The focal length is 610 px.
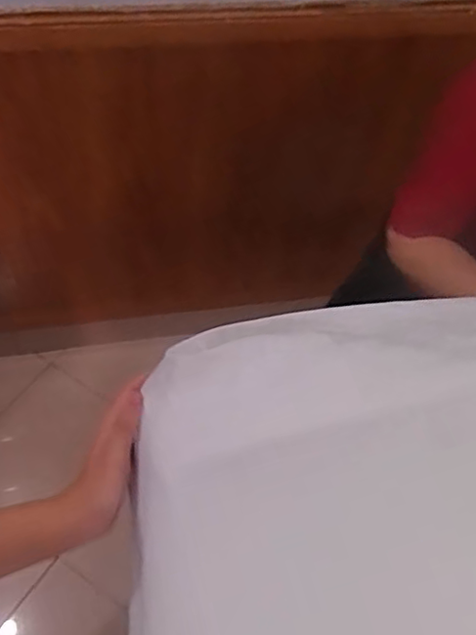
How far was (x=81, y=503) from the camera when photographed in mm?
513

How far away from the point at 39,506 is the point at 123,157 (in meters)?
0.907

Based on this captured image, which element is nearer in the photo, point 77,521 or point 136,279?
point 77,521

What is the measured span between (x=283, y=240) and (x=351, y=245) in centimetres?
16.4

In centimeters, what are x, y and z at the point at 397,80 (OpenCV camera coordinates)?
(30.7, -45.7, 117.4)

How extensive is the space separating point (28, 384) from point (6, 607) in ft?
1.917

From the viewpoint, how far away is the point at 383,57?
1123 mm

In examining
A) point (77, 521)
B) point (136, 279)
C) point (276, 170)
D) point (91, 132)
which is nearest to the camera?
point (77, 521)

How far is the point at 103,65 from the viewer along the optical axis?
3.535ft

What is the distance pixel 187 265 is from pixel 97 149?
0.434m

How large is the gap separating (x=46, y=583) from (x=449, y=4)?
1.439m

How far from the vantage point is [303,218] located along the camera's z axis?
145.4 cm

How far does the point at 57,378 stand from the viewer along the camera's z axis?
1811 mm

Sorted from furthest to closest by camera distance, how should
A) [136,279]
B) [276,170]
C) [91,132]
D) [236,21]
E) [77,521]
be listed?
[136,279]
[276,170]
[91,132]
[236,21]
[77,521]

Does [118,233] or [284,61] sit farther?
[118,233]

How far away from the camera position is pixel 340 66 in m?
1.141

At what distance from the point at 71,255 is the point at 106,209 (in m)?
0.172

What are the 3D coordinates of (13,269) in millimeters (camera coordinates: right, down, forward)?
(-529, -114, 1423)

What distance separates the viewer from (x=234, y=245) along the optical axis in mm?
1527

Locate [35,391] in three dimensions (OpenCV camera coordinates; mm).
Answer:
(-605, 220, 1828)

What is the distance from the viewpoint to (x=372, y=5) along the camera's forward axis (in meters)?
1.041

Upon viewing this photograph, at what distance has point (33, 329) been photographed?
165.8 centimetres

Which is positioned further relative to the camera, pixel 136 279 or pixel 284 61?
pixel 136 279
